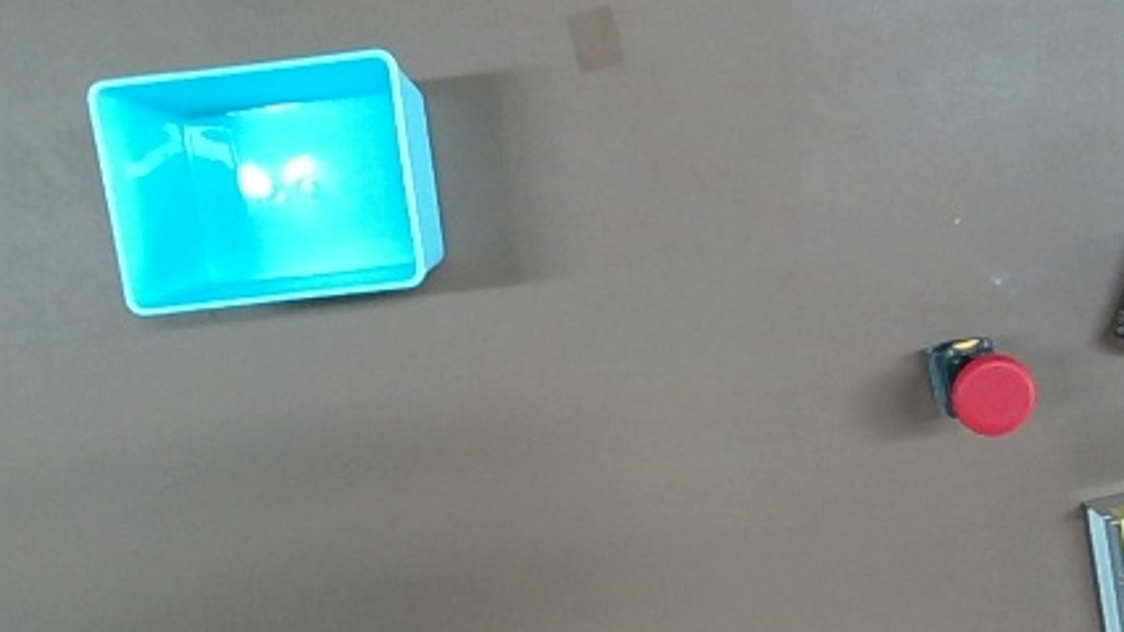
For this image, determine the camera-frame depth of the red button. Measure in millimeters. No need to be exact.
Around 477 mm.
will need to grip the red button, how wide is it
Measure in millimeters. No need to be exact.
The red button: about 39 mm.
